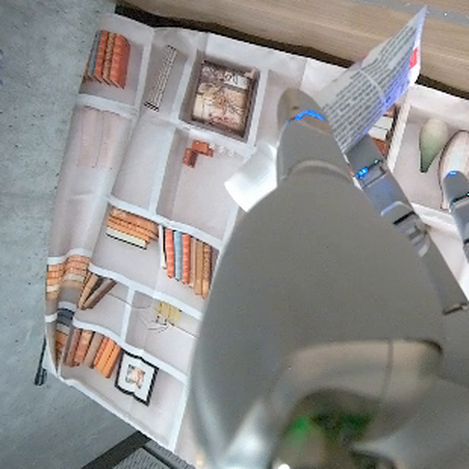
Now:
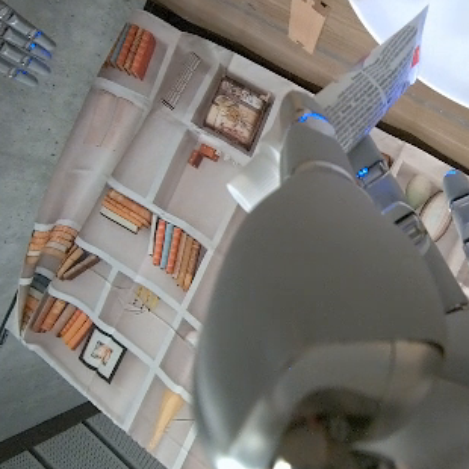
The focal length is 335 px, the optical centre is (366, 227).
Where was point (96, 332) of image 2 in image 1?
[125, 356]
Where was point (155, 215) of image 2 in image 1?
[160, 226]
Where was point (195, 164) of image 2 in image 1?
[191, 163]
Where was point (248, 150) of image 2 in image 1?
[242, 136]
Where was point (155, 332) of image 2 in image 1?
[183, 346]
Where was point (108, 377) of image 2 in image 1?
[145, 399]
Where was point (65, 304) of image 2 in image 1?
[92, 334]
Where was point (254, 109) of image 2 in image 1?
[241, 90]
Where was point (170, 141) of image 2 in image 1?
[161, 144]
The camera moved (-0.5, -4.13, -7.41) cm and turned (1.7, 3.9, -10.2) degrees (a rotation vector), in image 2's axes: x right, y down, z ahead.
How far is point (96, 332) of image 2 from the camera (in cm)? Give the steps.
In image 1: (125, 356)
Lens distortion: small, but non-square pixels can throw off triangulation
Depth by eye ≈ 82.0 cm
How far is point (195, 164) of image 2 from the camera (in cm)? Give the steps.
In image 1: (191, 163)
Lens distortion: small, but non-square pixels can throw off triangulation
Depth by eye ≈ 78.4 cm
